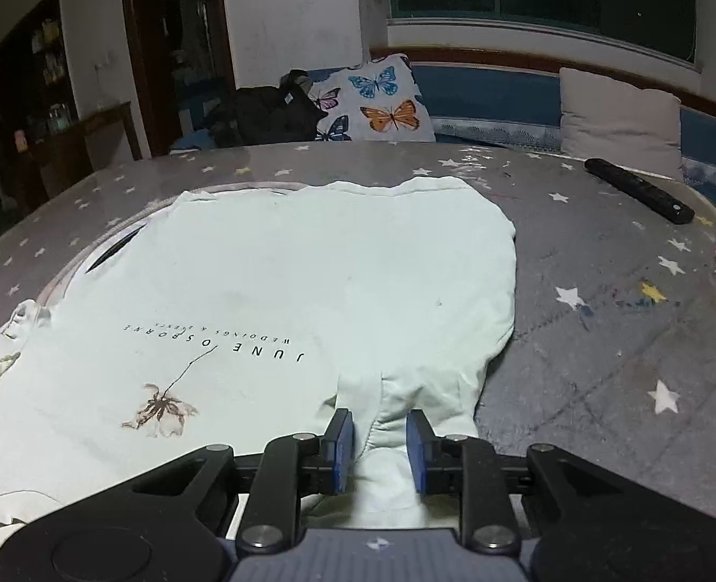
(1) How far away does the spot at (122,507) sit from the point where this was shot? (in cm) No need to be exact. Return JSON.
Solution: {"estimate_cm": 5}
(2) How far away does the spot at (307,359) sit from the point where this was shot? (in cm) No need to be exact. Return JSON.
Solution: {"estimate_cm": 20}
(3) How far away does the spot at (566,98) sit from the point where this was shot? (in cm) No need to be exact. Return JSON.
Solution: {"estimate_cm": 142}
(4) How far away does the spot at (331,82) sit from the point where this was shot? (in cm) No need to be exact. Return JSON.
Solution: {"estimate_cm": 165}
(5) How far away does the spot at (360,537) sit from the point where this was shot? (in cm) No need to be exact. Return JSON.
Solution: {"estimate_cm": 5}
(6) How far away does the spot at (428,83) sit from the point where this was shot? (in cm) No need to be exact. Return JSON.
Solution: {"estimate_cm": 165}
